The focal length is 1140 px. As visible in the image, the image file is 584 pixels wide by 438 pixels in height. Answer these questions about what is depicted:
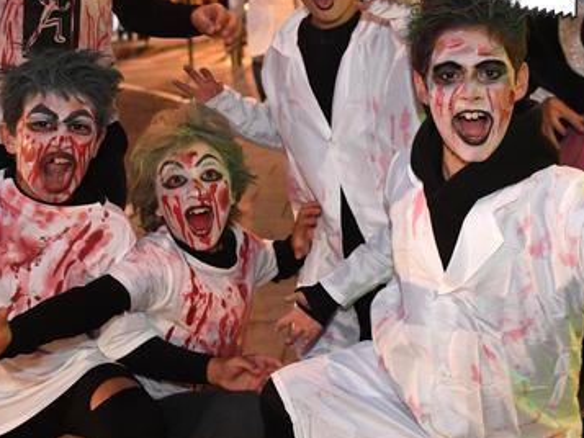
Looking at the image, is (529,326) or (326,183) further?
(326,183)

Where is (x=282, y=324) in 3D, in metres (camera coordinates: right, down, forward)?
(-0.02, 0.28, 3.05)

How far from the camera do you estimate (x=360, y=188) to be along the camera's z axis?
10.5ft

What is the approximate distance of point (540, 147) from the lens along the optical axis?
2522mm

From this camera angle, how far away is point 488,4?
258 cm

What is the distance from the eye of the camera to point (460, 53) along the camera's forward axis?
101 inches

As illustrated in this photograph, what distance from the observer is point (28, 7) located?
9.90ft

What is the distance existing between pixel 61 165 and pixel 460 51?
1.05 meters

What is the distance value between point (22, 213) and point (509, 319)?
1.26m

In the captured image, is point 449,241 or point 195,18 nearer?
point 449,241

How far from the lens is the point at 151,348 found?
3.03 m

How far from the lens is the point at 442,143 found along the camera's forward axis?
8.68ft

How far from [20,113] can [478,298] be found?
1.25 m

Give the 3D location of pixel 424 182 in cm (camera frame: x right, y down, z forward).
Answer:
(30, -8, 260)

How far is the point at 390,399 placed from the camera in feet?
8.70

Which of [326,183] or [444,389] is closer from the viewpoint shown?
[444,389]

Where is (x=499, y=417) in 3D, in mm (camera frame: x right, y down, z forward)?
(451, 430, 2472)

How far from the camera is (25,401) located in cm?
294

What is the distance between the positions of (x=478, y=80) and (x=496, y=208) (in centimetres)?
31

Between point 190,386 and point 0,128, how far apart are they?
0.89m

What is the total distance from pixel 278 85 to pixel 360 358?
101 centimetres
